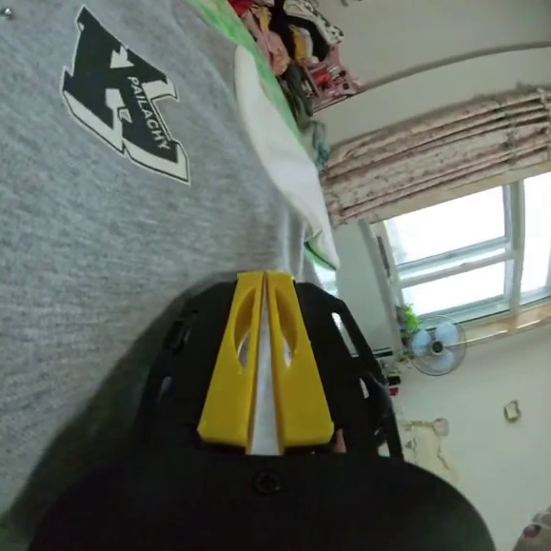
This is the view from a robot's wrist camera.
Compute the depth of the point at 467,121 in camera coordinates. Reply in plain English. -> About 1.40 m from the camera.
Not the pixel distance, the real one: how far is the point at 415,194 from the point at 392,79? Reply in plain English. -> Around 0.90 m, point to point.
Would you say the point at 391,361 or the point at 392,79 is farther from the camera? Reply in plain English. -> The point at 391,361 is farther.
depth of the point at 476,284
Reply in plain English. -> Its depth is about 2.72 m.
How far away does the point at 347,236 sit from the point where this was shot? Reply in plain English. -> 2.35 m.
